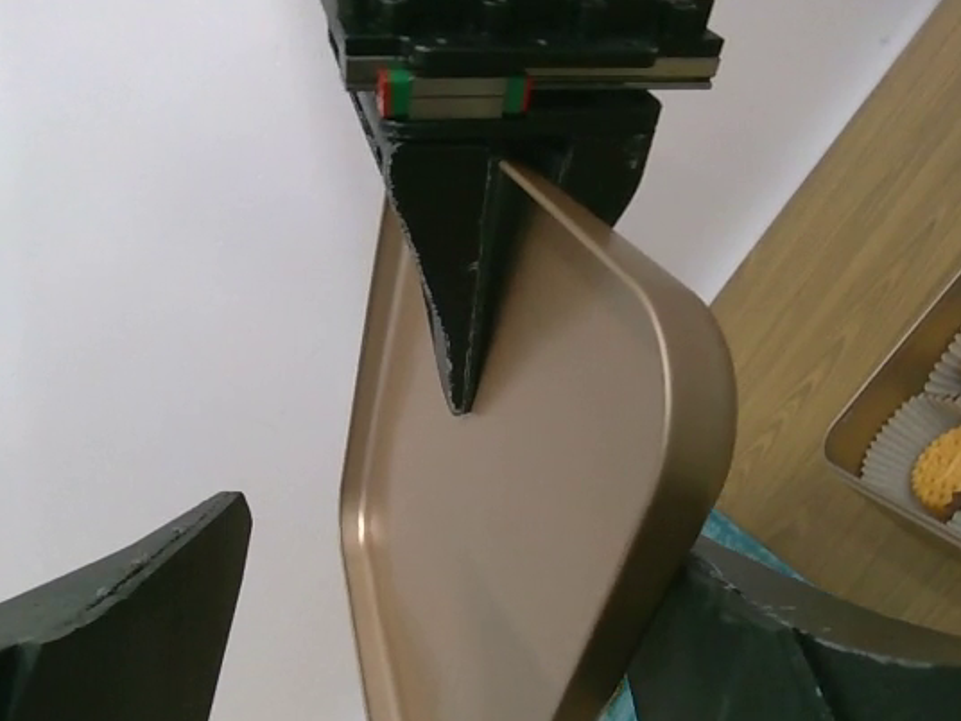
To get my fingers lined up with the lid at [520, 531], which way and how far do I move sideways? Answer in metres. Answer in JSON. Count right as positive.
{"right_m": 0.023}

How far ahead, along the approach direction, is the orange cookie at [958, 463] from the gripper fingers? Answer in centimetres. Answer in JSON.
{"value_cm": 11.2}

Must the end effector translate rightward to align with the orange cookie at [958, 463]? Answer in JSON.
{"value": true}

